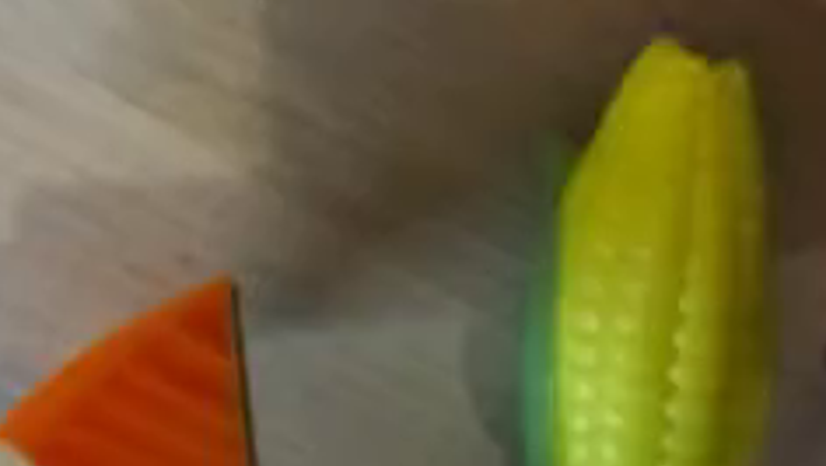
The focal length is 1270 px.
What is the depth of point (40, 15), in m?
0.186
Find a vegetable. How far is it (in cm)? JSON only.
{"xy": [656, 320], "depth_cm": 18.5}
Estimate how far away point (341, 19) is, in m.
0.192
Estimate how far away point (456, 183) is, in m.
0.205
